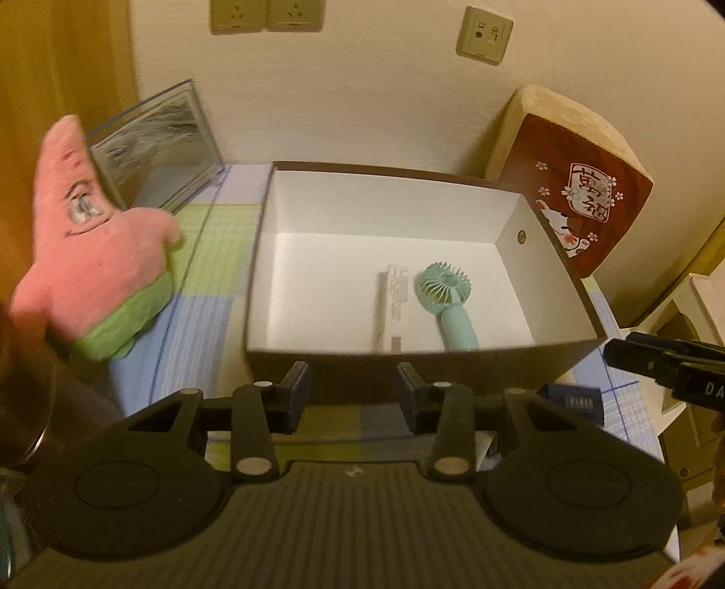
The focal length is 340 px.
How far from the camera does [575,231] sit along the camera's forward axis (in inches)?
17.22

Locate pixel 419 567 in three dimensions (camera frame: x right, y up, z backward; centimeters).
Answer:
(1.0, -4.1, -3.6)

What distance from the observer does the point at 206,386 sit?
314mm

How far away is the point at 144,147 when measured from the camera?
37.1 centimetres

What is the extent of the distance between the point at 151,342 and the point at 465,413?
1.179 ft

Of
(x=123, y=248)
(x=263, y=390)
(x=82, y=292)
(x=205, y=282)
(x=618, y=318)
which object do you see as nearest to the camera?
(x=263, y=390)

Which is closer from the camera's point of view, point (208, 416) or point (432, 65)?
point (208, 416)

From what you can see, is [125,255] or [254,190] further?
[254,190]

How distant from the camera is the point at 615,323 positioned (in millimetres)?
436

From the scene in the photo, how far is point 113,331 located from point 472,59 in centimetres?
61.4

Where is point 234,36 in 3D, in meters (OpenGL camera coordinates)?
(-0.176, 0.372, -0.376)

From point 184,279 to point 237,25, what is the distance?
377 mm

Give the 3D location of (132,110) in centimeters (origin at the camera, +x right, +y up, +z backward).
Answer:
(-29.8, 23.8, -33.7)

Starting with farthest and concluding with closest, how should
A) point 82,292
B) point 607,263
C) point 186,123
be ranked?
point 607,263
point 186,123
point 82,292

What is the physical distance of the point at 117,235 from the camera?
0.842 ft

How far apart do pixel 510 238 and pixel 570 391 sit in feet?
0.918

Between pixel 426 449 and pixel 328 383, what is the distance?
0.129 m

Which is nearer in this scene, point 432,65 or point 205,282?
point 205,282

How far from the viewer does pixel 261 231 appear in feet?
1.003

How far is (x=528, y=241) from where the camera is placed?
41.5 centimetres

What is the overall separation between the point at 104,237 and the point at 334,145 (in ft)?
1.361

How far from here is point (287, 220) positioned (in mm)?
441

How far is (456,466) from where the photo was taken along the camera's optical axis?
0.059m
